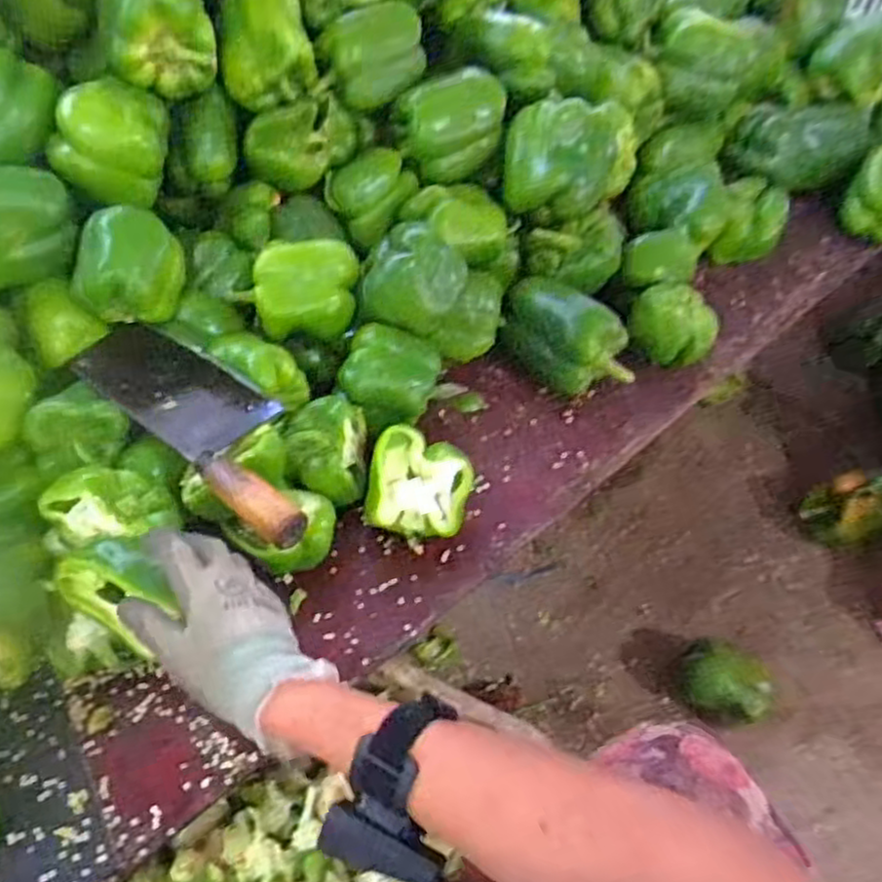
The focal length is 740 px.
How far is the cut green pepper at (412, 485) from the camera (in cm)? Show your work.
Opposite edges: (444, 442), (409, 544)
Physical span: about 9.3 cm
Span in pixels = sqrt((444 - 409)^2 + (544 - 442)^2) = 108 px
Depth = focal length * physical span / span in pixels = 740 * 9.3 / 108 = 63.7 cm
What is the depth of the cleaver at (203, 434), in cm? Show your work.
Opposite edges: (96, 341), (305, 531)
Physical span: about 22.0 cm
Span in pixels = sqrt((305 - 96)^2 + (531 - 341)^2) = 282 px
Depth = focal length * physical span / span in pixels = 740 * 22.0 / 282 = 57.7 cm
